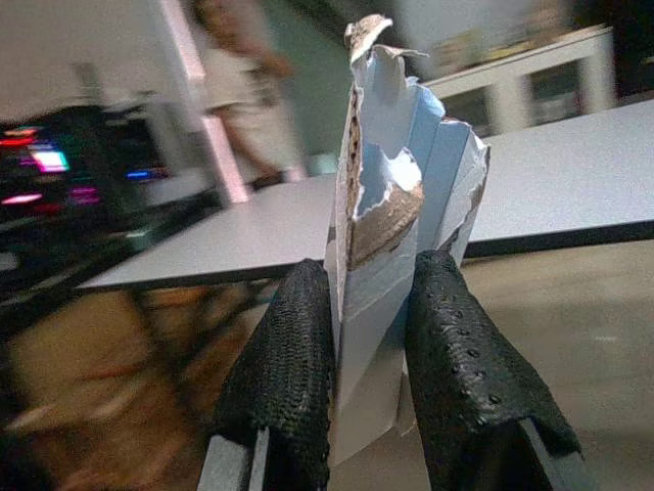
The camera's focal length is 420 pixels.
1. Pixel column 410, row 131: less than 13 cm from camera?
yes
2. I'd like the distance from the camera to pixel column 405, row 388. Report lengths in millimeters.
about 92 mm
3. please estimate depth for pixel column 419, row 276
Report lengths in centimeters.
about 7.7 cm
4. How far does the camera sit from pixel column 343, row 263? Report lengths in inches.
about 2.7 in
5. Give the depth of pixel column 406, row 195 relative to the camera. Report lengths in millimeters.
about 69 mm
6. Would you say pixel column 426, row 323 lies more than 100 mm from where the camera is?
no
